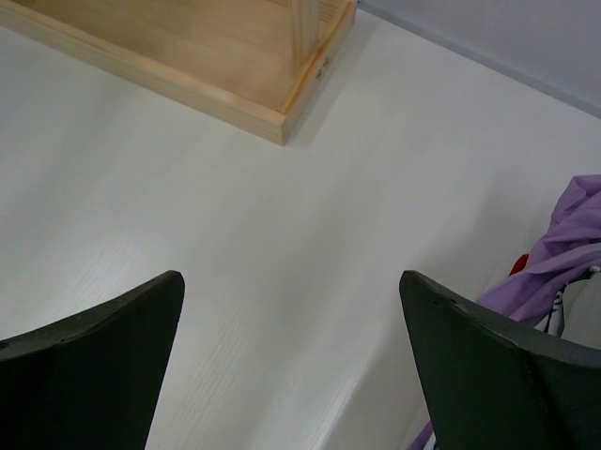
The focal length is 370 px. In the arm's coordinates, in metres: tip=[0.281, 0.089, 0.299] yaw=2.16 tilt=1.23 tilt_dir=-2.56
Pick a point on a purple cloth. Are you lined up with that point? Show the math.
Purple cloth: at (573, 235)
Spot straight below the gripper: (292, 334)
Offset right in the image: about 0.227 m
Offset up in the image: about 0.064 m
Image right, in the arm's axes = (cos(yaw), sin(yaw)) = (cos(2.16), sin(2.16)) = (-0.556, 0.831)
Image up, in the arm's axes = (-sin(yaw), cos(yaw)) = (-0.831, -0.556)
Move = offset right * image right + offset up * image up = 0.227 * (-0.556, 0.831) + 0.064 * (-0.831, -0.556) = (-0.179, 0.153) m
Target = tip + move = (0.281, 0.089) + (-0.179, 0.153) = (0.102, 0.242) m
Length of the move = sqrt((-0.179)^2 + 0.153^2) = 0.235 m
Lined up (within 0.02 m)? 0.235 >= 0.02, so no
